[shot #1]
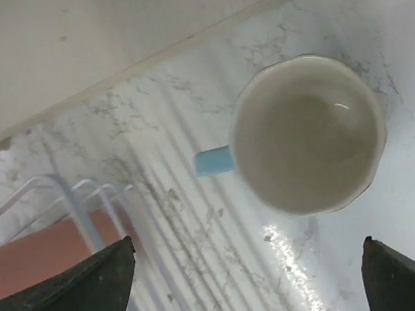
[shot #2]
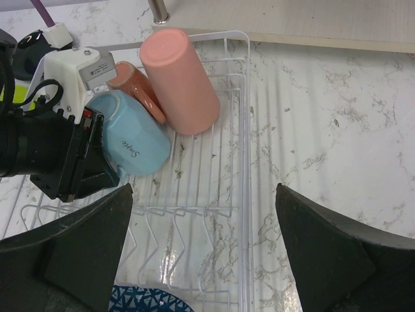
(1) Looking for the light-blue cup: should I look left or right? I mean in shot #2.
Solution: left
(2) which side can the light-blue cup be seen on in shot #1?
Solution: right
